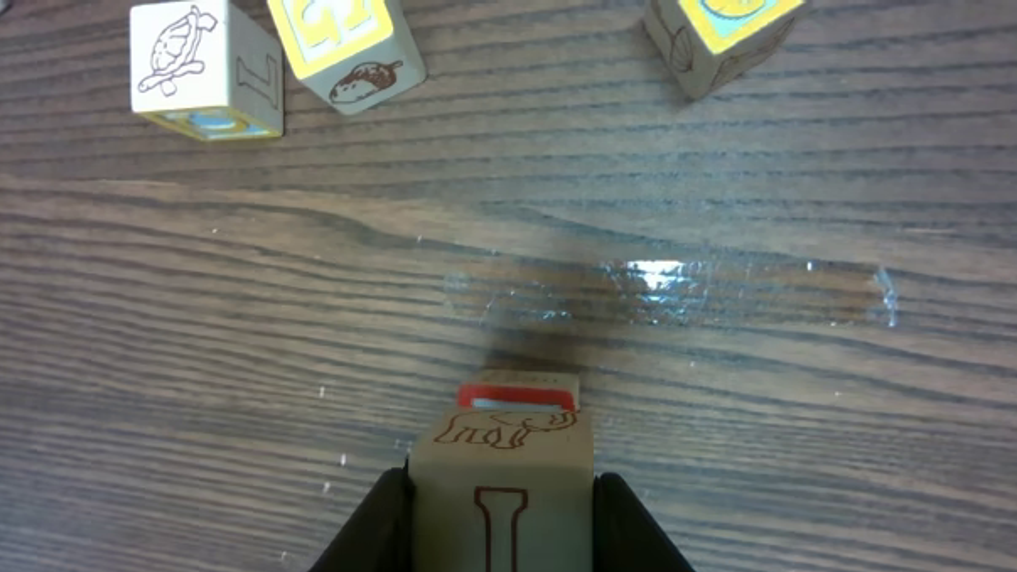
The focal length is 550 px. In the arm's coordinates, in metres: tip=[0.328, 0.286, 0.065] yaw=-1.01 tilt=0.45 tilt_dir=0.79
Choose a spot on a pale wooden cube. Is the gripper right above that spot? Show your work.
Pale wooden cube: pixel (348, 41)
Spot straight below the gripper: (520, 502)
Error right in the image ≈ -0.051 m
Error up in the image ≈ 0.104 m
Image right, in the arm's axes = (cos(yaw), sin(yaw)) = (cos(-1.01), sin(-1.01)) = (0.532, -0.847)
Image up, in the arm's axes = (-sin(yaw), cos(yaw)) = (0.847, 0.532)
Move = error right × image right + error up × image up = -0.051 × (0.532, -0.847) + 0.104 × (0.847, 0.532) = (0.061, 0.099) m
New position = tip + move = (0.328, 0.286) + (0.061, 0.099) = (0.389, 0.385) m
Distance to move = √(0.061² + 0.099²) = 0.116 m
Lined up (within 0.02 m)? 0.116 ≥ 0.02, so no
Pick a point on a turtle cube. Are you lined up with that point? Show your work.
Turtle cube: pixel (206, 56)
Spot straight below the gripper: (520, 502)
Error right in the image ≈ -0.094 m
Error up in the image ≈ 0.103 m
Image right, in the arm's axes = (cos(yaw), sin(yaw)) = (cos(-1.01), sin(-1.01)) = (0.532, -0.847)
Image up, in the arm's axes = (-sin(yaw), cos(yaw)) = (0.847, 0.532)
Move = error right × image right + error up × image up = -0.094 × (0.532, -0.847) + 0.103 × (0.847, 0.532) = (0.037, 0.134) m
New position = tip + move = (0.328, 0.286) + (0.037, 0.134) = (0.365, 0.420) m
Distance to move = √(0.037² + 0.134²) = 0.139 m
Lined up (within 0.02 m)? 0.139 ≥ 0.02, so no
